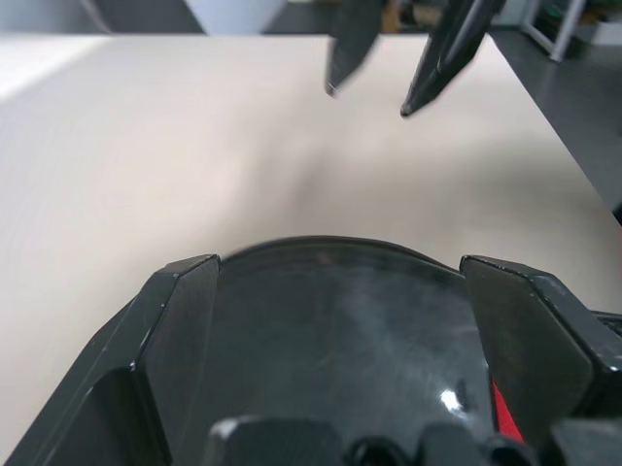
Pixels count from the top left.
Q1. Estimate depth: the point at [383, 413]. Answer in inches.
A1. roughly 6.9 inches

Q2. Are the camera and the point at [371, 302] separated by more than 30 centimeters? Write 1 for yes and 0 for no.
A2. 0

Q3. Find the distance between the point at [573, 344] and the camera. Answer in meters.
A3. roughly 0.064 meters

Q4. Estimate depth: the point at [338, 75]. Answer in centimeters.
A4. roughly 17.2 centimeters

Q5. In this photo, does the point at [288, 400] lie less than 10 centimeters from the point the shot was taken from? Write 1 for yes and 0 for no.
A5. 0

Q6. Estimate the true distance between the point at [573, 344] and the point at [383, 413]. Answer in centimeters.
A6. roughly 12.8 centimeters

